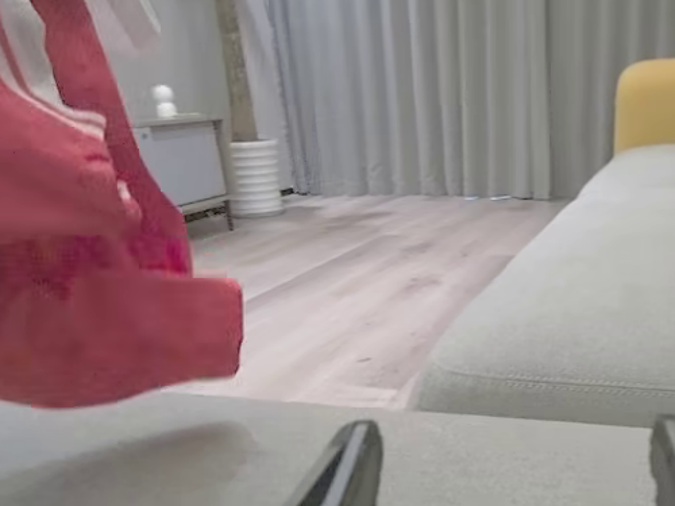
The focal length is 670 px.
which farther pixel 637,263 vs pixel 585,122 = pixel 585,122
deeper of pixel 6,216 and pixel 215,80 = pixel 215,80
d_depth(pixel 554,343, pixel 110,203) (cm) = 25.9
